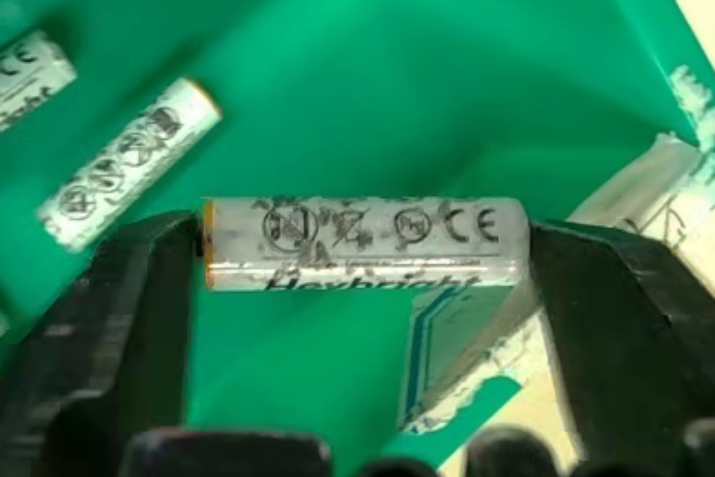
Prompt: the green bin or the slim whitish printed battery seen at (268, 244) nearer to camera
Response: The slim whitish printed battery

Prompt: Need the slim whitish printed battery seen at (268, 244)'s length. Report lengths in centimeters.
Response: 4.9cm

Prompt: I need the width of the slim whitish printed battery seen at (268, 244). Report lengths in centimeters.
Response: 1.3cm

